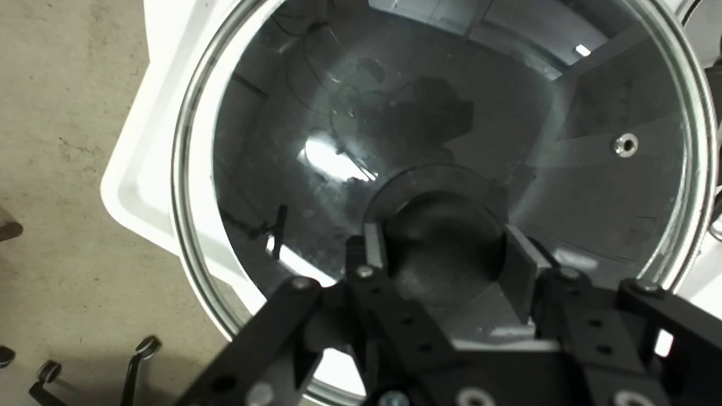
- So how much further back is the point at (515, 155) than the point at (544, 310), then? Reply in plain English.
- My estimate is 8.4 cm.
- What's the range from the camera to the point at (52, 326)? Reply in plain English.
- It's about 140.3 cm away.
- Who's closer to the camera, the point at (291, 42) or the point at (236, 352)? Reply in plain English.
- Pretty sure it's the point at (236, 352).
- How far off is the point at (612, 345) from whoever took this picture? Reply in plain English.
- 9.0 cm, roughly.
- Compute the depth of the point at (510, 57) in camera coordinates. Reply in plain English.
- It's 20.5 cm away.
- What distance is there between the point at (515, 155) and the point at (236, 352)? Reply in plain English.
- 17.0 cm or so.
